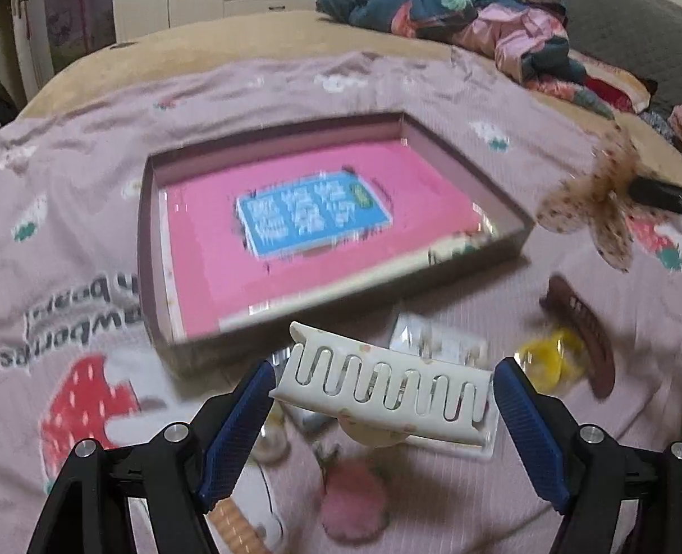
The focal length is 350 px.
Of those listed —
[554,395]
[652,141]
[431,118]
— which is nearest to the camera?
[554,395]

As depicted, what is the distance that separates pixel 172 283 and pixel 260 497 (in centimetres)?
16.4

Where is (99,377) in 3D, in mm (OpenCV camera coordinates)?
(-166, 67, 186)

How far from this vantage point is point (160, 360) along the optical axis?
20.3 cm

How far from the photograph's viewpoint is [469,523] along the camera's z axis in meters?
0.14

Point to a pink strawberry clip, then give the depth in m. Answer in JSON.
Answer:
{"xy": [352, 497], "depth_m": 0.135}

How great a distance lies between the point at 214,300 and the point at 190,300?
0.78 inches

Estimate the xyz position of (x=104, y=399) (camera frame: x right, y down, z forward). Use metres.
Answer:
(-0.158, 0.078, 0.177)

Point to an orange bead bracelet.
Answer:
(243, 534)

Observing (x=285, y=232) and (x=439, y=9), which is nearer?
(x=285, y=232)

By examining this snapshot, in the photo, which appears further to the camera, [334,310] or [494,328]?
[494,328]

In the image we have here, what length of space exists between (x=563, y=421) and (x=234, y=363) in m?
0.18

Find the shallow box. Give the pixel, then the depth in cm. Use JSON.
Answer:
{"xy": [159, 234], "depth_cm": 27.0}

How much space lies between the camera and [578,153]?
1.369ft

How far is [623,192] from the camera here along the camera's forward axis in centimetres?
15.9

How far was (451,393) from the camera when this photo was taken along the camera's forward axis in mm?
101

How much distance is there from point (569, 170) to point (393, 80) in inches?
13.35

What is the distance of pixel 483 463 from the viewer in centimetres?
16.6

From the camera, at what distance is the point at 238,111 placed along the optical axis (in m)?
0.41

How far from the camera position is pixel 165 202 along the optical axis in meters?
0.30
